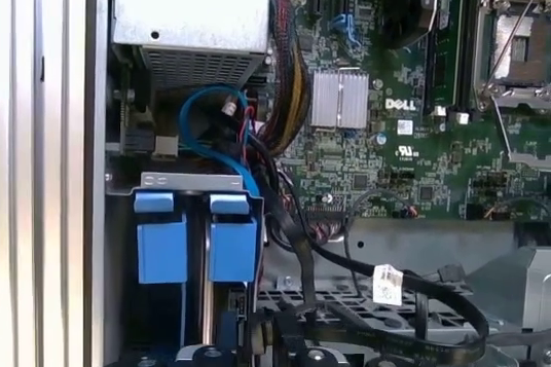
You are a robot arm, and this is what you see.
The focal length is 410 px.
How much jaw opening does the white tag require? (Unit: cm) 1.3 centimetres.
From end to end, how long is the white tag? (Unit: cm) 1.9 centimetres.
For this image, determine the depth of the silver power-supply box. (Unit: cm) 16.1 centimetres.
